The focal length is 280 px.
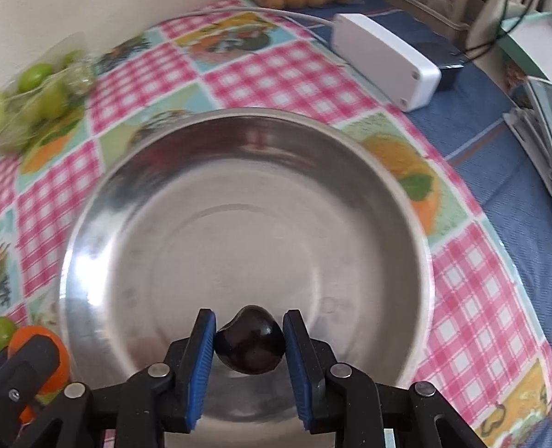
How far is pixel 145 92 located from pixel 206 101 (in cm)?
7.6

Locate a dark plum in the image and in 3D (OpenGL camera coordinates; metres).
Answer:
(250, 345), at (-0.009, -0.047, -0.102)

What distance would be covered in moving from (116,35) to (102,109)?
170mm

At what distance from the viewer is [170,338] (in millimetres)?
161

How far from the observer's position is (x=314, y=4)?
0.300 meters

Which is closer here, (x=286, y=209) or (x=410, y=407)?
(x=410, y=407)

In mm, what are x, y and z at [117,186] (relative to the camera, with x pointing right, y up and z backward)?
(-112, 29, -178)

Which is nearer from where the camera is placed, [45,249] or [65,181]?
[45,249]

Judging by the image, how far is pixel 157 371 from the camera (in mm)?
69

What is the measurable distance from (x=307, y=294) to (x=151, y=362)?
110mm

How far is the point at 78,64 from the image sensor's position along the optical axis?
0.738ft

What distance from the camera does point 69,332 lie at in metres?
0.136

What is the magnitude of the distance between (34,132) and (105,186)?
21.1cm

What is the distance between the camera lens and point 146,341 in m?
0.160

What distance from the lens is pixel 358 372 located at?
0.244 feet

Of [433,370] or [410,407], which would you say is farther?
[433,370]

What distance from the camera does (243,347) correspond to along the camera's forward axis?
0.102 m

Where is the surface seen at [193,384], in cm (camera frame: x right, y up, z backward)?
(-2.3, -4.6, -6.9)
